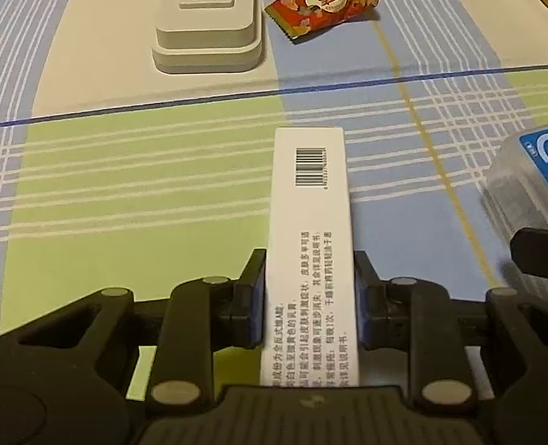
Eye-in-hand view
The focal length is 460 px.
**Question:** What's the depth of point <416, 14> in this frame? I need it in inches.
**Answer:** 11.0 inches

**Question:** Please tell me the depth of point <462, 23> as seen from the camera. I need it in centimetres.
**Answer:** 27.6 centimetres

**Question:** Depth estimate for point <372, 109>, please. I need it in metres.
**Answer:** 0.237 metres

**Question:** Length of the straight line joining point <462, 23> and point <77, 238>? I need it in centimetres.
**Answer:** 27.2 centimetres

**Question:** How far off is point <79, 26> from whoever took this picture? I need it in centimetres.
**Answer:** 27.1 centimetres

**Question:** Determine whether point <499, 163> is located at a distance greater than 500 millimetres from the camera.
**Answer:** no

